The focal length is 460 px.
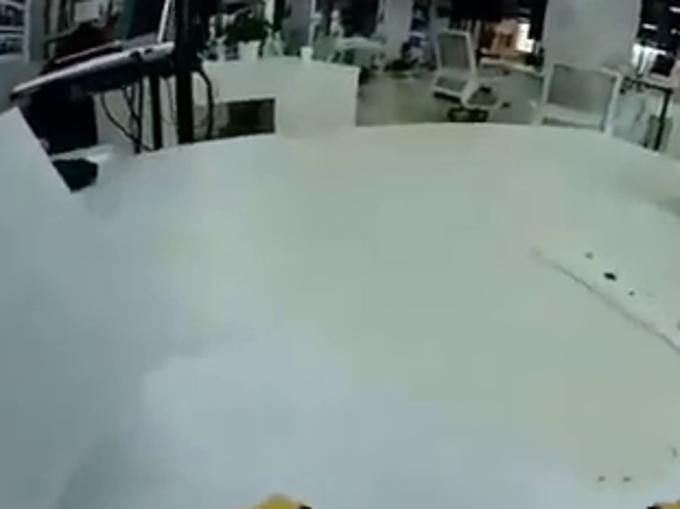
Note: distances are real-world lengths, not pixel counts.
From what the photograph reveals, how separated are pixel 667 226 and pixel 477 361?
13.33 inches

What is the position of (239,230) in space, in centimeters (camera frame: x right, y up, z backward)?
(-8.0, 2.0, -35.9)

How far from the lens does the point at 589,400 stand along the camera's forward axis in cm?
18.3

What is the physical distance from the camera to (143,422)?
0.182m

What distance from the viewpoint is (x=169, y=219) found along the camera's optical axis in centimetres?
38.7

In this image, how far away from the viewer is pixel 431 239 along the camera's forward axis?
0.346 meters

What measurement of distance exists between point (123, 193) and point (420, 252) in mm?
329

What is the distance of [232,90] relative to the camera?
77.89 inches

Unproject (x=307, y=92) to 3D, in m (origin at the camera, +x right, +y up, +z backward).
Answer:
(-0.180, 0.724, -2.003)

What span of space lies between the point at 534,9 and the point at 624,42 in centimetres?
122.3

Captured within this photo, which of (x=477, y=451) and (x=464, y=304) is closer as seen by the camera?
(x=477, y=451)

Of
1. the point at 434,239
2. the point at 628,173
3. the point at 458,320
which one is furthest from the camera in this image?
the point at 628,173

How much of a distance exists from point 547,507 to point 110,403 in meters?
0.195

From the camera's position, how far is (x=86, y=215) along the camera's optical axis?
16.03 inches

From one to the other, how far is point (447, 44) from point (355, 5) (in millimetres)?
2561

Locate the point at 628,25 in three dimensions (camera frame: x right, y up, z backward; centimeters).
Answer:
(336.5, 308.8, -448.6)

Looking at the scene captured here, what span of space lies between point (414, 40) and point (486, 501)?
5672 mm

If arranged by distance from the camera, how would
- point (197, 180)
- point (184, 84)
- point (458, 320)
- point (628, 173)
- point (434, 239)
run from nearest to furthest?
point (458, 320) < point (434, 239) < point (197, 180) < point (628, 173) < point (184, 84)

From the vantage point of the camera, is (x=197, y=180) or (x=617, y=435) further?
(x=197, y=180)

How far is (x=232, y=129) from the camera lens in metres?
1.975

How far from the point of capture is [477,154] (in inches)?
23.53

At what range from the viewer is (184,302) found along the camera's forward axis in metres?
0.268
